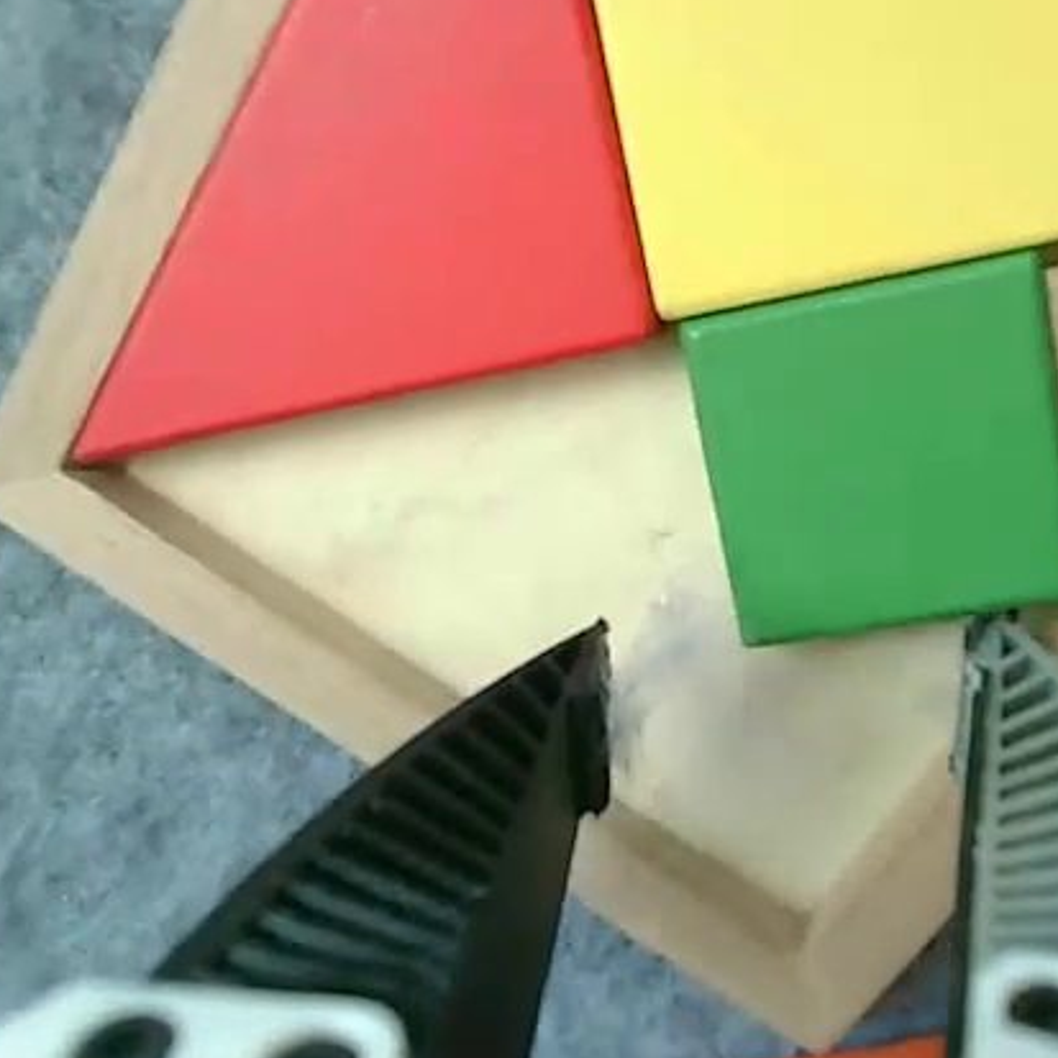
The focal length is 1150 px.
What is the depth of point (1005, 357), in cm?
13.2
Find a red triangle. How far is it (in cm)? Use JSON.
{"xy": [408, 221], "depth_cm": 14.0}
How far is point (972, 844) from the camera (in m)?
0.093
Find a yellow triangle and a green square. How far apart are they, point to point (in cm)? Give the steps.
Yellow triangle: at (879, 75), depth ≈ 12.8 cm
Green square: at (885, 447), depth ≈ 13.6 cm
Offset in the image plane ≈ 4.1 cm
Depth offset = 13.6 - 12.8 = 0.8 cm
Distance = sqrt(offset in the image plane^2 + depth offset^2) = sqrt(4.1^2 + 0.8^2) = 4.2 cm
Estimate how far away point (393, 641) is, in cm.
15.7
